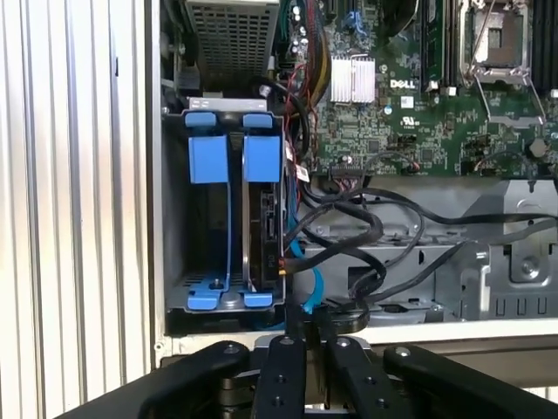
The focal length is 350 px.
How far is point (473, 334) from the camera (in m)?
0.206
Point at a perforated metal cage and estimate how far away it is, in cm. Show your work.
Pixel: (235, 30)
Opposite edges: (199, 41), (272, 41)
Size in pixels = 272 - 199 = 73 px
Real size: about 4.9 cm
Depth = focal length * real size / size in pixels = 350 * 4.9 / 73 = 23.5 cm
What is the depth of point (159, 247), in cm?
18.5
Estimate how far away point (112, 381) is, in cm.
34.0
